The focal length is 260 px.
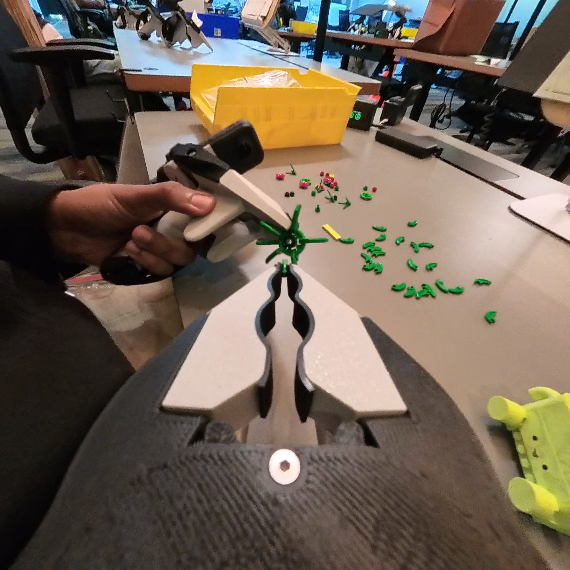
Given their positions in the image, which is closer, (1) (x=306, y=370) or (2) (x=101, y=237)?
(1) (x=306, y=370)

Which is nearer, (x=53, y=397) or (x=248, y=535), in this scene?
(x=248, y=535)

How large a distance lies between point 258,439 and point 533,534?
0.16 metres

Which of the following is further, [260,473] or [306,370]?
[306,370]

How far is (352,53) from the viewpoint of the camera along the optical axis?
7.509 feet

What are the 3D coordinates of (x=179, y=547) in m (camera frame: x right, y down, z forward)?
(-0.017, 0.041, 0.040)

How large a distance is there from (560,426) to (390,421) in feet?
0.55

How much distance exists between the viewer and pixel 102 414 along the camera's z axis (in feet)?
0.20

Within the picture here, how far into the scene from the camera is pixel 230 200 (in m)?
0.18

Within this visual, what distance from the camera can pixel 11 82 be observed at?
0.76 metres

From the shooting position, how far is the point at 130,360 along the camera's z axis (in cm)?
24.7

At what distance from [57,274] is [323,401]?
27.4 centimetres

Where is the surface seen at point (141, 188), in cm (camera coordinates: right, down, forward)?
(-10.3, -6.9, 18.5)

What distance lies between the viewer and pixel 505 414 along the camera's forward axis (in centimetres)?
16.6

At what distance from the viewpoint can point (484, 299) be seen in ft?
0.89

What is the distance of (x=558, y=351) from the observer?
23.1cm

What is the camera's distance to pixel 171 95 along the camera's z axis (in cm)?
69.8

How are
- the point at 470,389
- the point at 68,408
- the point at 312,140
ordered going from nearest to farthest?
the point at 68,408
the point at 470,389
the point at 312,140

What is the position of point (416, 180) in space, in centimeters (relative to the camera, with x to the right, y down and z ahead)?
(24.3, -19.3, 47.5)

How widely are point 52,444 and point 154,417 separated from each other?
11.0 centimetres

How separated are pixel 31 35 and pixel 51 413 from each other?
1.92 meters

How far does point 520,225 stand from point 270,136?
0.45m

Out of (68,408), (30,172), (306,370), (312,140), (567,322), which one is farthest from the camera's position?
(30,172)
